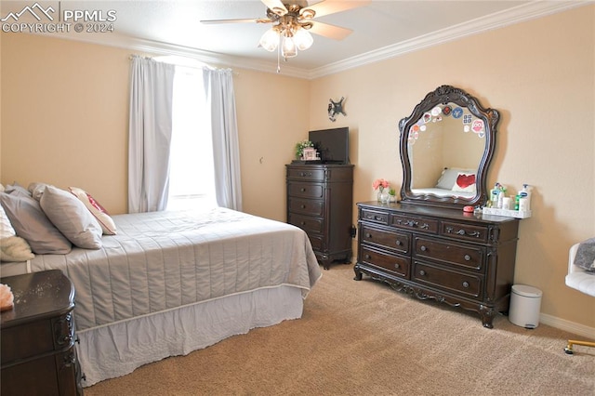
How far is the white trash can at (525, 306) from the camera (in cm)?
279.3
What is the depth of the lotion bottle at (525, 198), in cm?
287.1
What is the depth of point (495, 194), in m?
3.062
